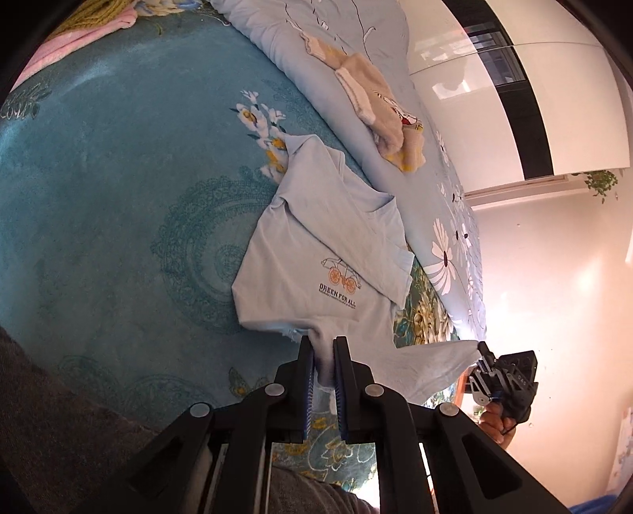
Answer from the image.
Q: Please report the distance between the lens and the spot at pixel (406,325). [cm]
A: 53.8
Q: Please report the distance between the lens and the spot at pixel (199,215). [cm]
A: 23.7
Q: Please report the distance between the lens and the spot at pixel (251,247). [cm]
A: 27.8
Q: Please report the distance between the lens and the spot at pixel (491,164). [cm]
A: 136.5
